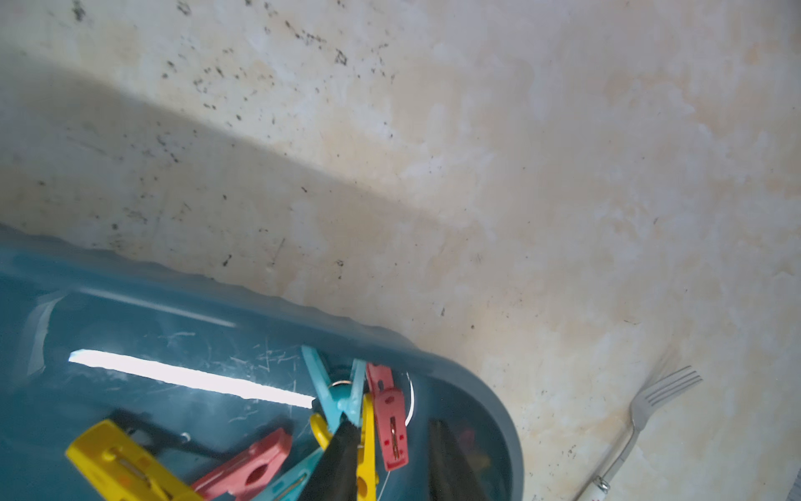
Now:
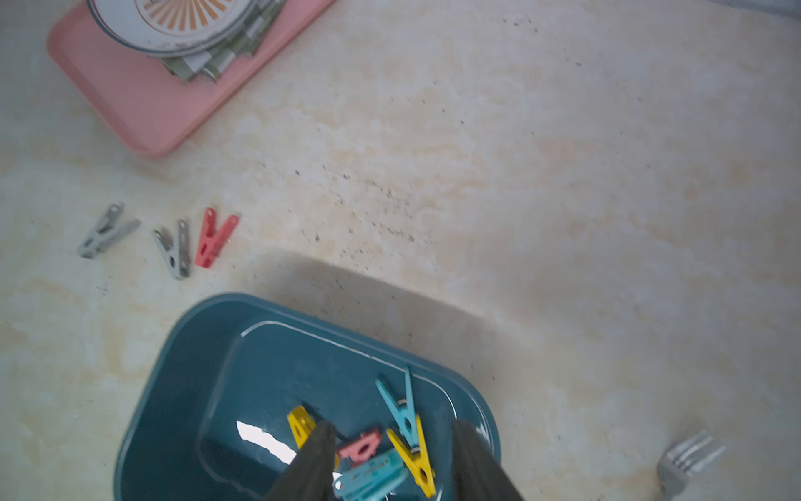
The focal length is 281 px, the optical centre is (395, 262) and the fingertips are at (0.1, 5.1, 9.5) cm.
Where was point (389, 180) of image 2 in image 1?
out of view
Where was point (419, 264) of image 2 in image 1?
[357, 122]
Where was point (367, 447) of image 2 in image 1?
[264, 469]
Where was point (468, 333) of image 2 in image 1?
[442, 258]
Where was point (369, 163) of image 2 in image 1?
out of view
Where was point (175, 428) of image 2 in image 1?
out of view
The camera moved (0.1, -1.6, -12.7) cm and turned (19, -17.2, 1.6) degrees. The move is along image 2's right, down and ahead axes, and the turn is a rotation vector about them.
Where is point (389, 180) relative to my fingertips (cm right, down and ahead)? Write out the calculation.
Match in image 1: out of view, so can't triangulate
Depth ≈ 28.3 cm
Right of the camera ≈ -0.6 cm
Down from the camera ≈ -7.7 cm
Offset = (right, down, depth) - fingertips = (-0.6, -7.7, 28.3) - (0.1, 5.1, 9.5) = (-0.7, -12.8, 18.8) cm
Between the fingers? no
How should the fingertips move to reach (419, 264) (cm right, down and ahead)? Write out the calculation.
Match in image 1: (357, 122)
Lens distortion: small, but non-square pixels can throw off triangulation
Depth ≈ 26.6 cm
Right of the camera = (x - centre x) * depth / focal length = (419 - 395) * 26.6 / 281 = 2.3 cm
Down from the camera = (y - centre y) * depth / focal length = (264 - 262) * 26.6 / 281 = 0.2 cm
Offset = (right, down, depth) - fingertips = (2.3, 0.2, 26.6) - (0.1, 5.1, 9.5) = (2.2, -4.9, 17.1) cm
Between the fingers? no
